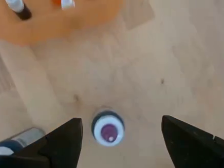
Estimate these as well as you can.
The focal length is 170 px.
What is the current distance between the fingertips and the purple-topped bottle at <108, 129>?
a. 0.010 m
b. 0.020 m
c. 0.040 m
c
